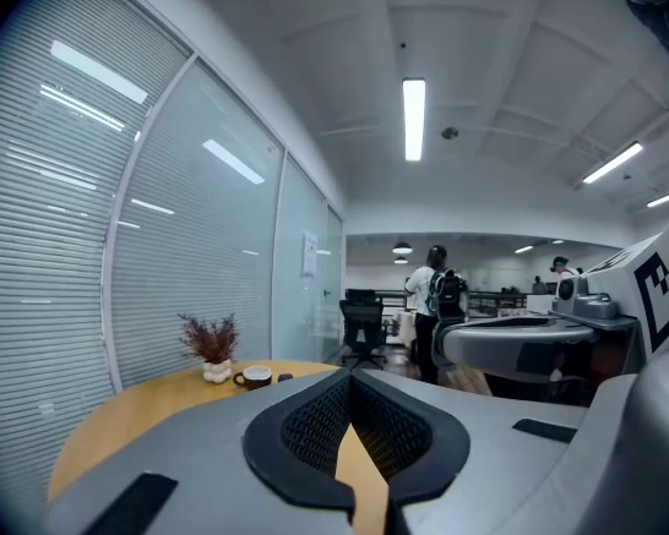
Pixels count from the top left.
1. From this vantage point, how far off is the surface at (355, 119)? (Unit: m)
2.276 metres.
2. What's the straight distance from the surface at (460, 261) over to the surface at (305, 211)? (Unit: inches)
142.7 inches.
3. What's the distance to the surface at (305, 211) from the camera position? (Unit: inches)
77.8 inches.
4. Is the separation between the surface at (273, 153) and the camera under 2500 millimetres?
Yes.
